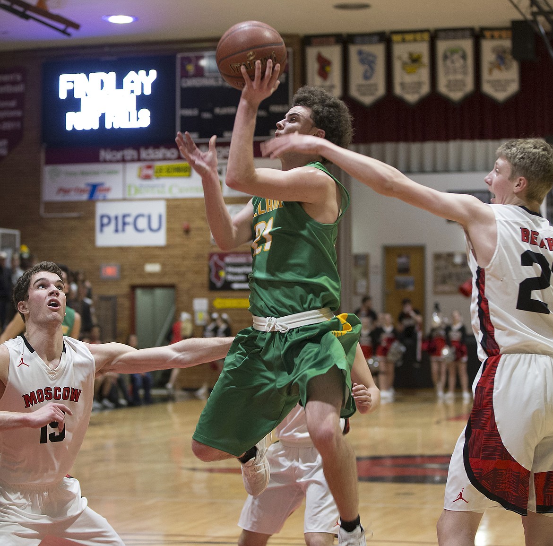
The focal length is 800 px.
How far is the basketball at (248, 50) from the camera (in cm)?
321.9
